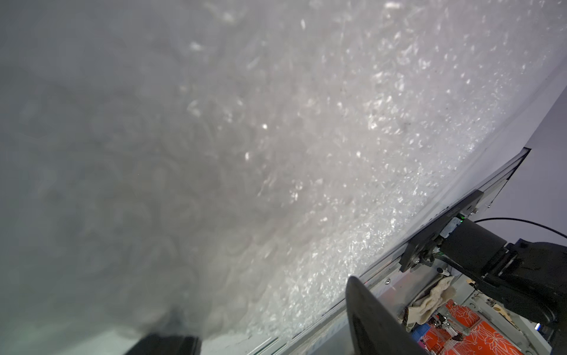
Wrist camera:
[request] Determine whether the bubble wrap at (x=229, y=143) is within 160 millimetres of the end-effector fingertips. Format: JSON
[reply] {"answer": true}
